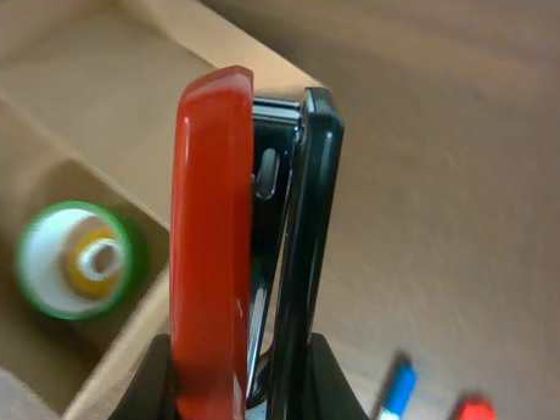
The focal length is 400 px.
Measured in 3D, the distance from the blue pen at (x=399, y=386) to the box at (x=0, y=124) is 15 inches.
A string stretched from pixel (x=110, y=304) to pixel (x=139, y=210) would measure 3 inches.
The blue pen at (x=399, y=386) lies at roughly 13 inches from the camera.
